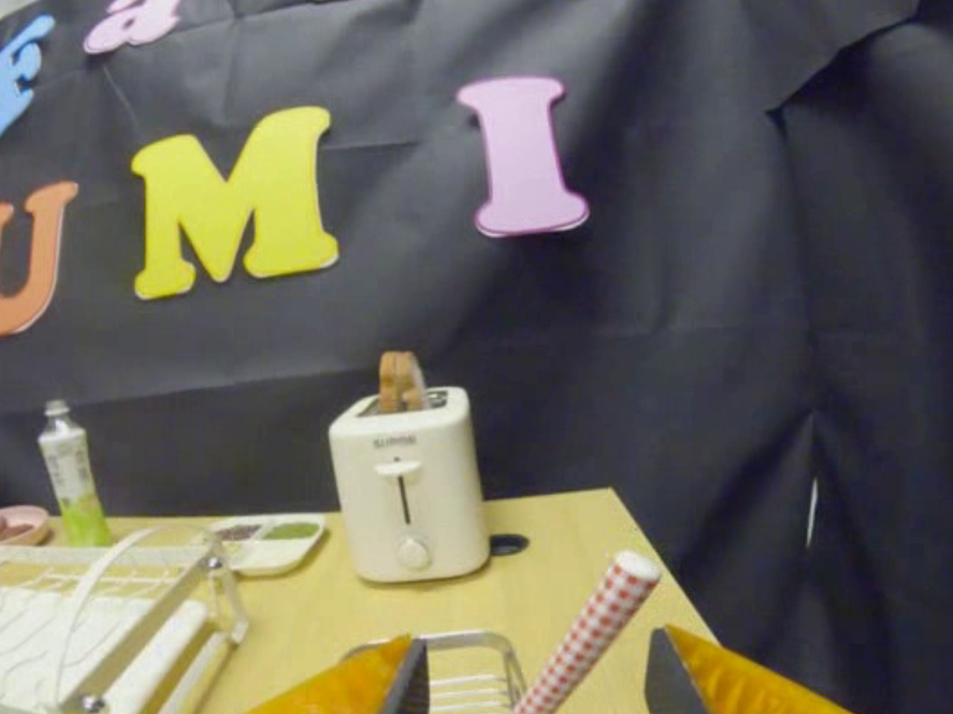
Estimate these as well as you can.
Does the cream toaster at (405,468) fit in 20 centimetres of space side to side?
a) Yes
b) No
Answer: a) Yes
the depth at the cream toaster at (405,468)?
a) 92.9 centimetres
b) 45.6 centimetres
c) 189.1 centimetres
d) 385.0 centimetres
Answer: b) 45.6 centimetres
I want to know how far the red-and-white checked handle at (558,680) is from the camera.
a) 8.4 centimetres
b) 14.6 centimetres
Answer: b) 14.6 centimetres
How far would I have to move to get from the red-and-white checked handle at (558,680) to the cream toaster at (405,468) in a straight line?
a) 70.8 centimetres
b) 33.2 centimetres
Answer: b) 33.2 centimetres
